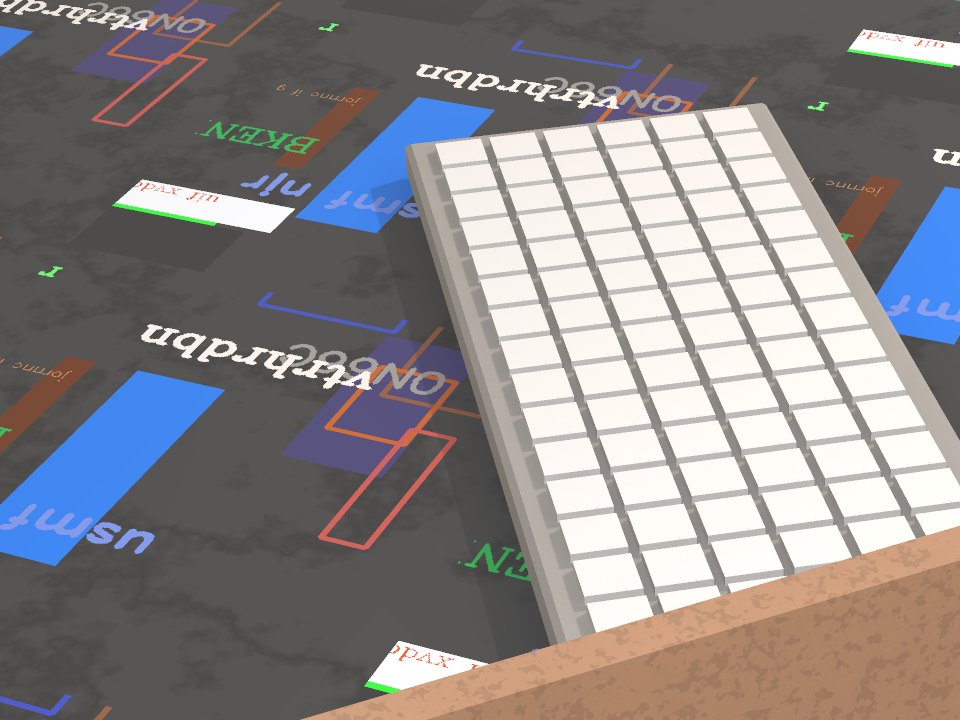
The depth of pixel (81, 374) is 83 centimeters.
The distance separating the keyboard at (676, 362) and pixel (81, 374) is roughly 19 centimeters.
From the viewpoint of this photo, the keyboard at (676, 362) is 79 centimeters away.
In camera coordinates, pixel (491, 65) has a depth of 100 centimeters.
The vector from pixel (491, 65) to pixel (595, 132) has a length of 9 centimeters.
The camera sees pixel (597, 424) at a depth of 76 centimeters.
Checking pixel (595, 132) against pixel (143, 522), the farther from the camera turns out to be pixel (595, 132).
